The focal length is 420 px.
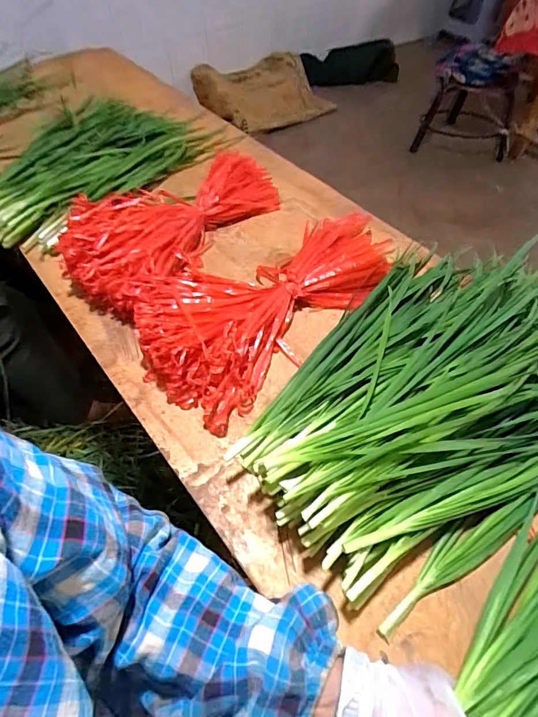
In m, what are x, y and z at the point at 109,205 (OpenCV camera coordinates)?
(-0.212, -0.204, 0.552)

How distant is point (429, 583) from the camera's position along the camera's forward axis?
1.149ft

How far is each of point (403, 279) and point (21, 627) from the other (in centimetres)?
50.3

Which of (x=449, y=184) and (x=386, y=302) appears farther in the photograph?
(x=449, y=184)

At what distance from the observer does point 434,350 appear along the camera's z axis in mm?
411

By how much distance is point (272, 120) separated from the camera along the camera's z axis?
80.47 inches

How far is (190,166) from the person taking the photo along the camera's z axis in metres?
0.690

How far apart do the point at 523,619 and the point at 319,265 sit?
0.407 meters

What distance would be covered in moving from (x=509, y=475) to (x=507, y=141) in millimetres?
1880

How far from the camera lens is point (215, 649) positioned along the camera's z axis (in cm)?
27.0

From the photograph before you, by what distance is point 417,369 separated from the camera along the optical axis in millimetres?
395

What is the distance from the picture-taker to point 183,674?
10.68 inches

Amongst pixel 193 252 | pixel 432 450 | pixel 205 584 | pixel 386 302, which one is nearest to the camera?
pixel 205 584

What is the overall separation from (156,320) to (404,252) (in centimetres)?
33.7

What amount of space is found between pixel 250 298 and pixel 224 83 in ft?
4.947

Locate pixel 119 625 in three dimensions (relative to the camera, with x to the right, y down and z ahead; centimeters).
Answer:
(-10.1, 18.1, 28.2)

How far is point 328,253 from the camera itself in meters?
0.550

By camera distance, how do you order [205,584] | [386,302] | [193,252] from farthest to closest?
[193,252] > [386,302] > [205,584]

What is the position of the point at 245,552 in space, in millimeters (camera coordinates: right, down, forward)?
(-21, 174, 373)

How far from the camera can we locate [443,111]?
5.755 feet

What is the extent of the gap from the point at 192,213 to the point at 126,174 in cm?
17.6

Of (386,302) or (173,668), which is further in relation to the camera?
(386,302)
